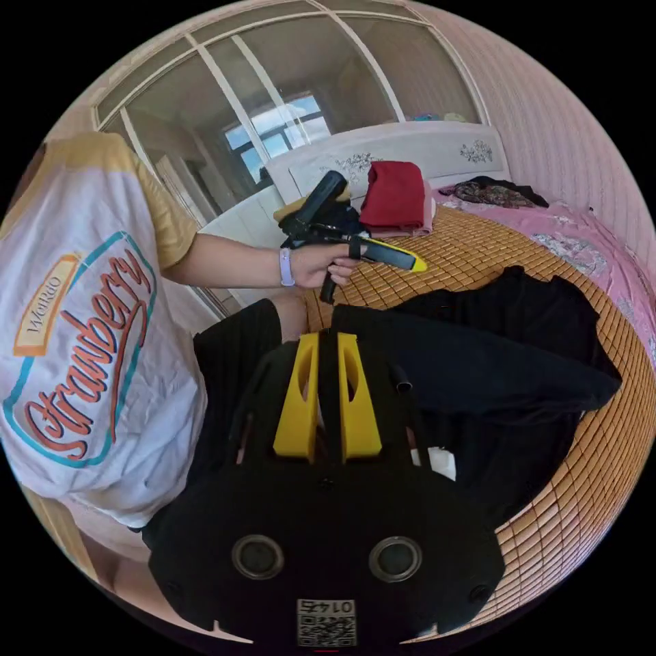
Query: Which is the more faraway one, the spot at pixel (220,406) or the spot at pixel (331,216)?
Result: spot at pixel (331,216)
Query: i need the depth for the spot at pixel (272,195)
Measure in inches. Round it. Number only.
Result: 40
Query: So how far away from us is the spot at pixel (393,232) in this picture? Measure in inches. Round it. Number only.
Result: 26
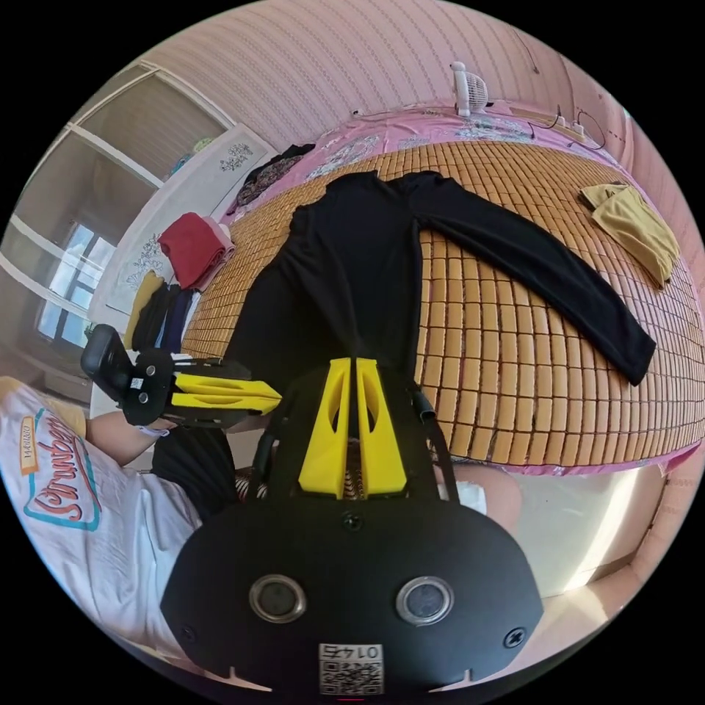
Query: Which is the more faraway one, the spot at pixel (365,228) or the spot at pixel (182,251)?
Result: spot at pixel (182,251)
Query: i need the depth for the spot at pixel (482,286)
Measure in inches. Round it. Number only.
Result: 10
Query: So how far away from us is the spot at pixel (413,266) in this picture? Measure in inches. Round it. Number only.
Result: 12
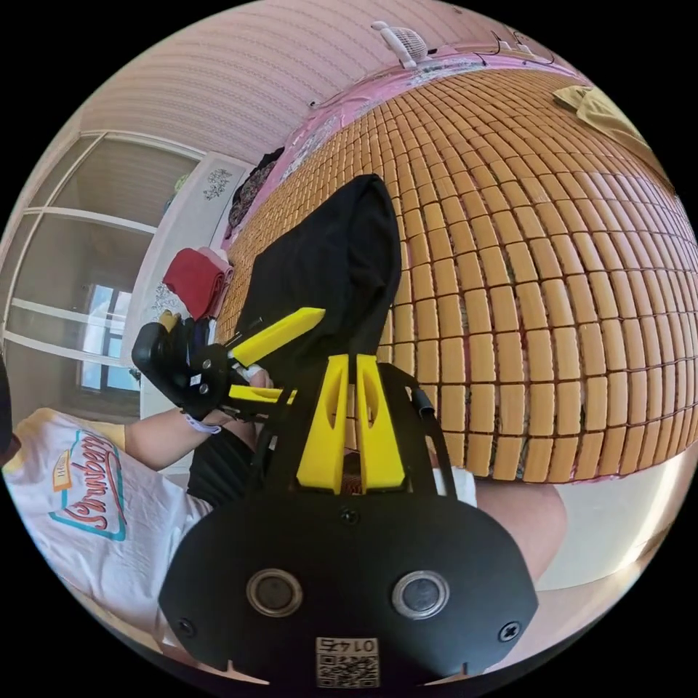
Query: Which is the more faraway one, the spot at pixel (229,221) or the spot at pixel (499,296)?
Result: spot at pixel (229,221)
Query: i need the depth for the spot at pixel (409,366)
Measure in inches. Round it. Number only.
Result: 8
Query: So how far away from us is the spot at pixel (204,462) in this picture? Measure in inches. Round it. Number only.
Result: 15
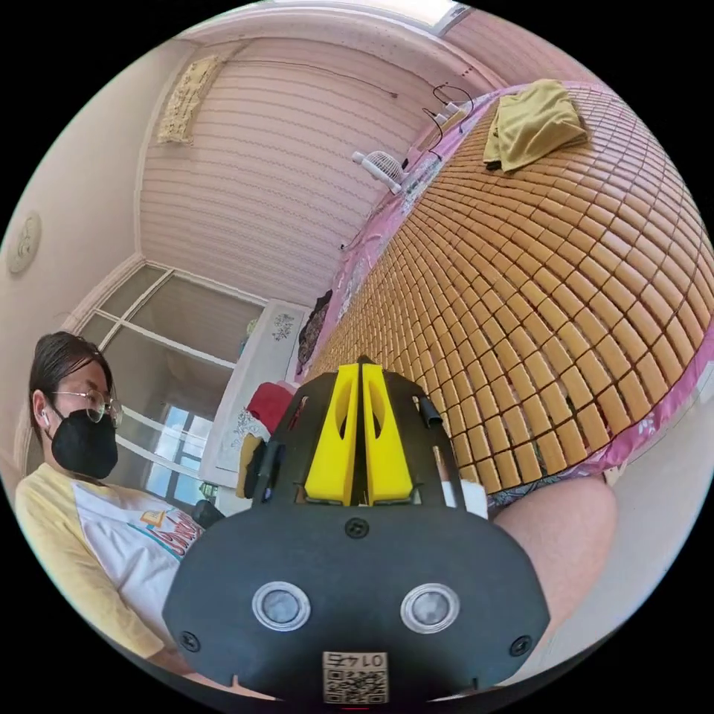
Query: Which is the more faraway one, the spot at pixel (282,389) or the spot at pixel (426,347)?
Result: spot at pixel (282,389)
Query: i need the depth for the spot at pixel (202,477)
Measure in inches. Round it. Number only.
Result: 41
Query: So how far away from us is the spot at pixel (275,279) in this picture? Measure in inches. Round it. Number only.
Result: 80
